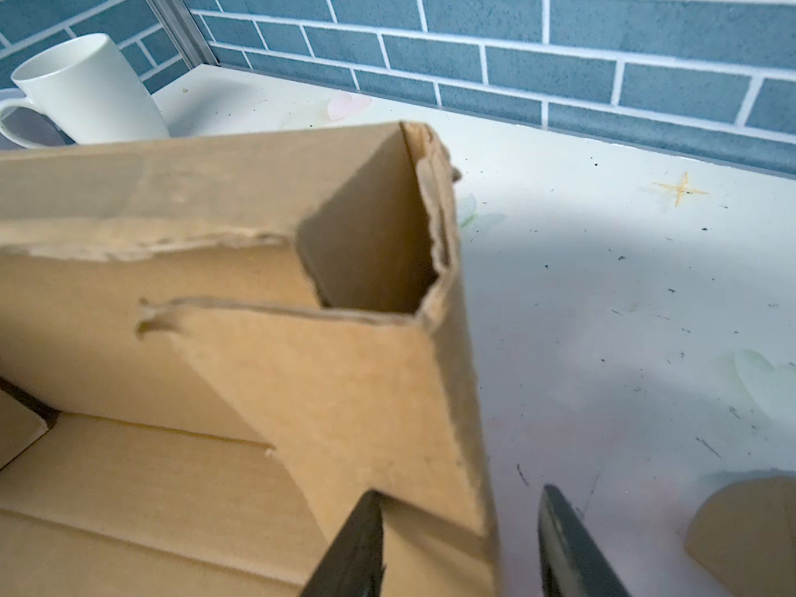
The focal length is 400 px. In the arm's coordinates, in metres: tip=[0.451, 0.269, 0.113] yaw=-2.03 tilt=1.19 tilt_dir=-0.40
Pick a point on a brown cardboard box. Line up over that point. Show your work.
Brown cardboard box: pixel (165, 512)
Where the gripper would land: (485, 571)
Error right in the picture ≈ -0.160 m
Error up in the picture ≈ 0.027 m
Picture right, in the arm's axes = (cos(yaw), sin(yaw)) = (cos(-2.03), sin(-2.03)) = (-0.443, -0.896)
Picture up, in the arm's axes = (-sin(yaw), cos(yaw)) = (0.896, -0.443)
Move = error right · picture right + error up · picture up = -0.160 · (-0.443, -0.896) + 0.027 · (0.896, -0.443) = (0.095, 0.131) m
New position = tip + move = (0.451, 0.269) + (0.095, 0.131) = (0.546, 0.400) m
Length of the move = √(0.095² + 0.131²) = 0.162 m
Lined up to begin with (within 0.02 m)? 0.162 ≥ 0.02, so no
